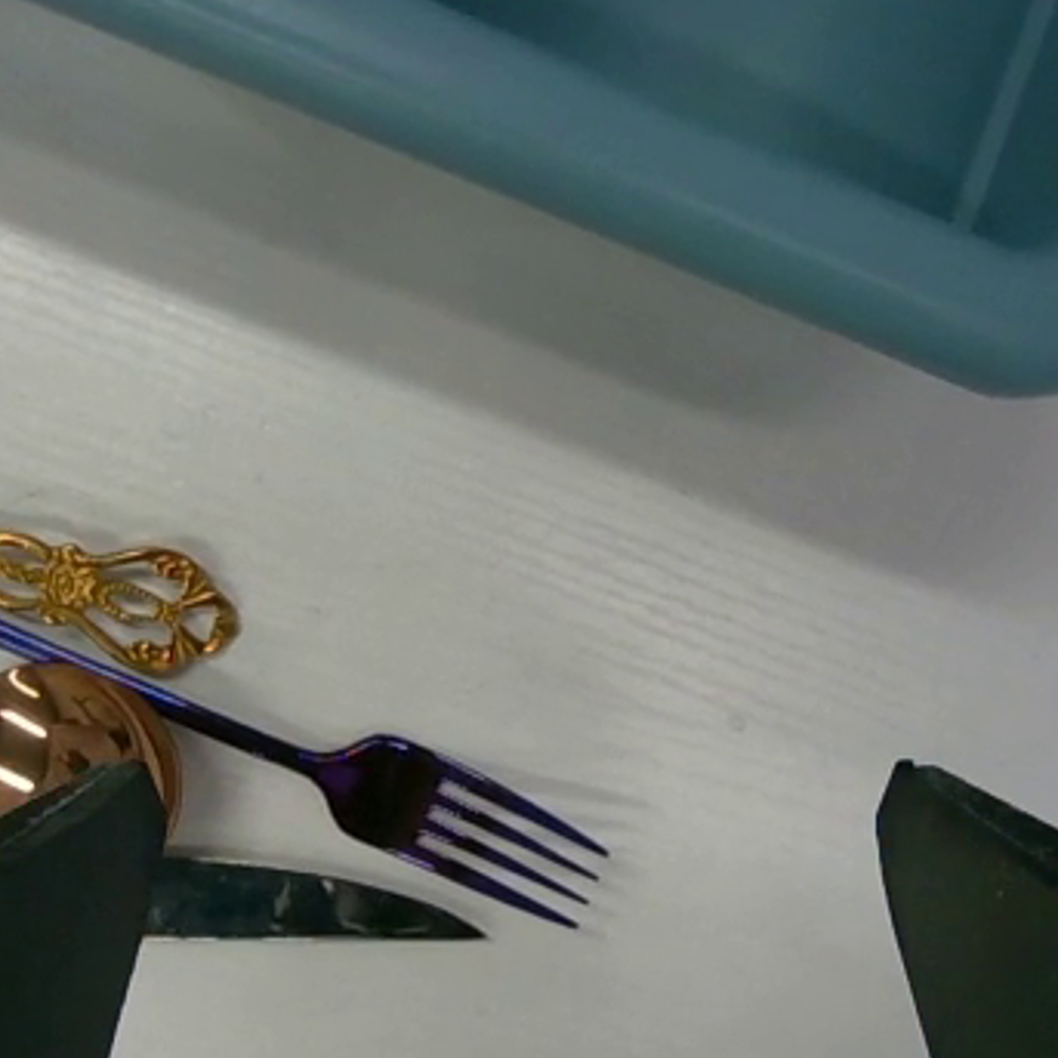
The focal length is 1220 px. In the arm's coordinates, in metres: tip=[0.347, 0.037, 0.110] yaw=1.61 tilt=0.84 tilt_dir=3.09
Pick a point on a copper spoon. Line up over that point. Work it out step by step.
Copper spoon: at (38, 726)
Spot straight below the gripper: (467, 709)
Offset right in the picture ≈ -0.085 m
Offset up in the picture ≈ -0.001 m
Picture right, in the arm's axes = (cos(yaw), sin(yaw)) = (cos(1.61), sin(1.61)) = (-0.039, 0.999)
Picture up, in the arm's axes = (-sin(yaw), cos(yaw)) = (-0.999, -0.039)
Move = offset right * picture right + offset up * picture up = -0.085 * (-0.039, 0.999) + (-0.001) * (-0.999, -0.039) = (0.004, -0.085) m
New position = tip + move = (0.347, 0.037) + (0.004, -0.085) = (0.351, -0.048) m
Length of the move = sqrt(0.004^2 + (-0.085)^2) = 0.085 m
Already lined up (within 0.02 m)? 0.085 >= 0.02, so no
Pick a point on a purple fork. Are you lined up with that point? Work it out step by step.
Purple fork: at (402, 797)
Spot straight below the gripper: (467, 709)
Offset right in the picture ≈ -0.014 m
Offset up in the picture ≈ -0.018 m
Picture right, in the arm's axes = (cos(yaw), sin(yaw)) = (cos(1.61), sin(1.61)) = (-0.039, 0.999)
Picture up, in the arm's axes = (-sin(yaw), cos(yaw)) = (-0.999, -0.039)
Move = offset right * picture right + offset up * picture up = -0.014 * (-0.039, 0.999) + (-0.018) * (-0.999, -0.039) = (0.019, -0.013) m
New position = tip + move = (0.347, 0.037) + (0.019, -0.013) = (0.366, 0.024) m
Length of the move = sqrt(0.019^2 + (-0.013)^2) = 0.023 m
Lined up (within 0.02 m)? 0.023 >= 0.02, so no
